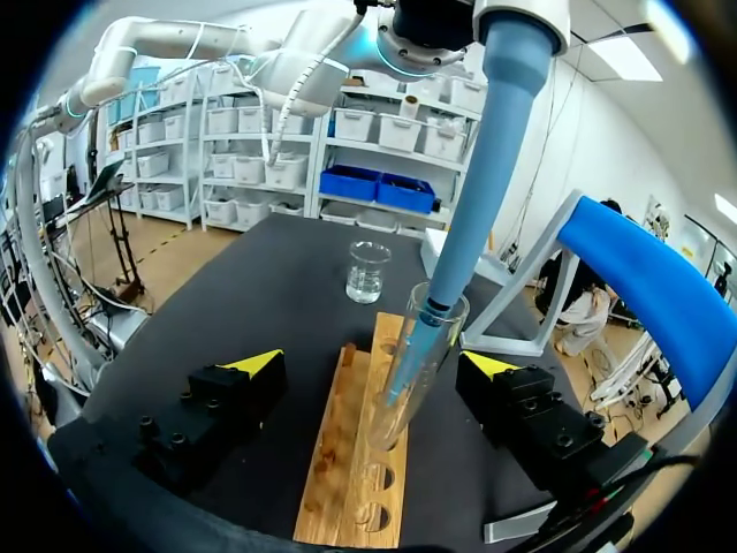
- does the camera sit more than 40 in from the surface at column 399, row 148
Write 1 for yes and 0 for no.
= 1
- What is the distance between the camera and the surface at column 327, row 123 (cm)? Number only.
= 150.9
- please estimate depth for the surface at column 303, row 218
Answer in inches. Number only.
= 26.3
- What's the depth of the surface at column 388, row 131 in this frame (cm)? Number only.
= 144.7
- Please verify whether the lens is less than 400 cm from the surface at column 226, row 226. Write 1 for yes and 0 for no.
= 1
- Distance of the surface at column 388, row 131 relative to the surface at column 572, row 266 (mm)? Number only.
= 1517
